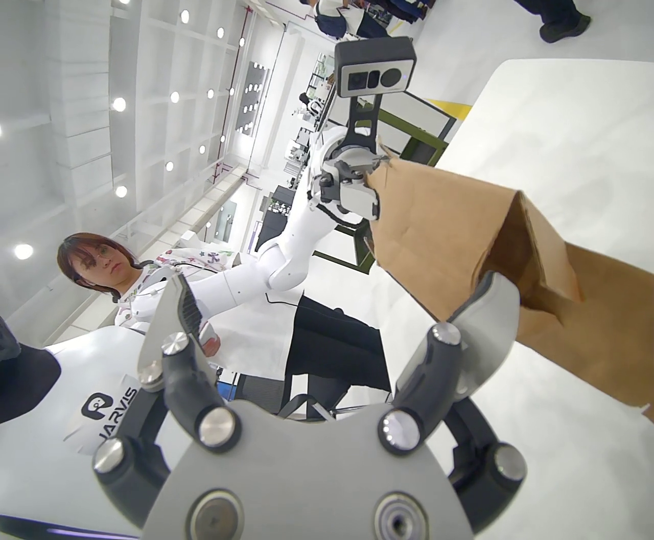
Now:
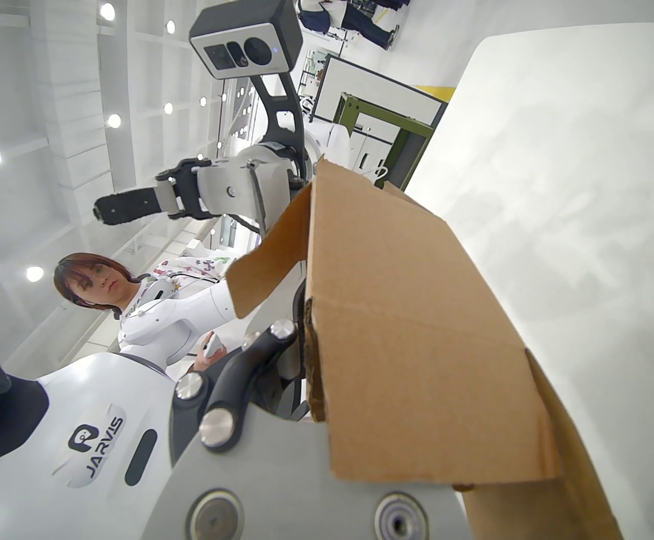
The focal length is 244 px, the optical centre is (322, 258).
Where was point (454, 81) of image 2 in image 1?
[464, 98]
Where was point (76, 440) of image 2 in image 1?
[90, 407]
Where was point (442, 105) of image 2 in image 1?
[450, 120]
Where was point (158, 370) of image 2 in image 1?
hidden
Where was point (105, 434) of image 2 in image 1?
[119, 404]
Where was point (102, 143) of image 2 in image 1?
[105, 126]
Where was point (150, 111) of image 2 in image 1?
[156, 98]
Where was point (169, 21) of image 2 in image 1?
[184, 11]
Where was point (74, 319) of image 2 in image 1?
[60, 301]
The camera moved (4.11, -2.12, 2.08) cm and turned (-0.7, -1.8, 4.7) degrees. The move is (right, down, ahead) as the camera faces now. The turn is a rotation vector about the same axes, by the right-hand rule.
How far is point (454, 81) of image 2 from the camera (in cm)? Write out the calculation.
Match in image 1: (464, 98)
Lens distortion: too large to triangulate
Estimated depth ~ 137.4 cm
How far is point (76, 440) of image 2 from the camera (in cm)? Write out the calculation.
Match in image 1: (90, 407)
Lens distortion: too large to triangulate
Estimated depth ~ 26.9 cm
